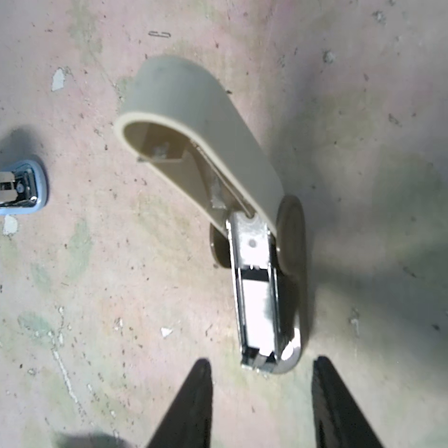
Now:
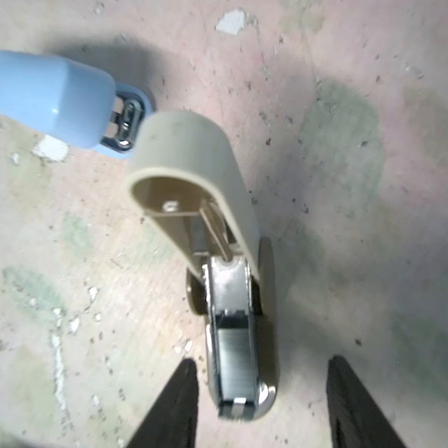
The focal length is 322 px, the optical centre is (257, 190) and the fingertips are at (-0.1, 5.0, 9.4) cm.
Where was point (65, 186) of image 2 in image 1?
[24, 246]
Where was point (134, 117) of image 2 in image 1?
[30, 179]
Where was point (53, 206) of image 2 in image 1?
[23, 263]
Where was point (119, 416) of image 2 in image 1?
[105, 394]
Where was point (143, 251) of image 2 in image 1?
[74, 267]
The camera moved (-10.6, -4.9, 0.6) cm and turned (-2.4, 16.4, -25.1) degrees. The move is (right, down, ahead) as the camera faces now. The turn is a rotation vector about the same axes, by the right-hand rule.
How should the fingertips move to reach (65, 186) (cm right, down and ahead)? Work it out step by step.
Same point in image 1: (24, 246)
Lens distortion: small
Corrected for the turn = (24, 246) rotated by (2.4, -16.4, 25.1) degrees = (-157, 86)
Disparity in x = -157 - 65 = -222 px
Pixels from centre = -157 - 257 = -414 px
Depth = (focal length * move right - pixels from centre * move ahead) / disparity = (322 * (-10.6) - (-414) * 0.6) / (-222) = (-3413.2 - (-248.4)) / (-222) = -3164.8 / (-222) = 14.3 cm
Right of the camera = (x - centre x) * depth / focal length = (65 - 257) * 14.3 / 322 = -8.5 cm
Down from the camera = (y - centre y) * depth / focal length = (186 - 190) * 14.3 / 322 = -0.2 cm
From the fingertips = (right, down, depth) - fingertips = (-8.5, -0.2, 14.3) - (-0.1, 5.0, 9.4) = (-8.4, -5.2, 4.9) cm
Would the fingertips close on that exact spot? no
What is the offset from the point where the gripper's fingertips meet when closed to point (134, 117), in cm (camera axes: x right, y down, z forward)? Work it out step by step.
Same point in image 1: (30, 179)
Lens distortion: small
Corrected for the turn = (30, 179) rotated by (2.4, -16.4, 25.1) degrees = (-107, 11)
Disparity in x = -107 - 134 = -241 px
Pixels from centre = -107 - 257 = -364 px
Depth = (focal length * move right - pixels from centre * move ahead) / disparity = (322 * (-10.6) - (-364) * 0.6) / (-241) = (-3413.2 - (-218.4)) / (-241) = -3194.8 / (-241) = 13.3 cm
Right of the camera ≈ -5.0 cm
Down from the camera ≈ -2.8 cm
From the fingertips = (right, down, depth) - fingertips = (-5.0, -2.8, 13.3) - (-0.1, 5.0, 9.4) = (-4.9, -7.8, 3.9) cm
Would the fingertips close on that exact spot? no
